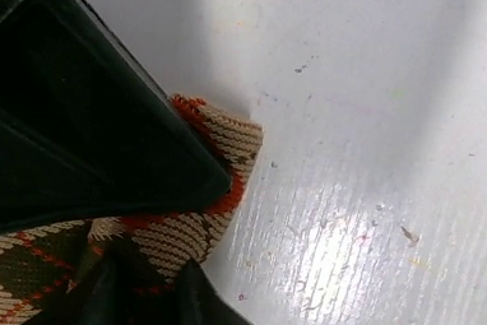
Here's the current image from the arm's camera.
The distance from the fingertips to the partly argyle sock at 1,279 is 5.1 centimetres.
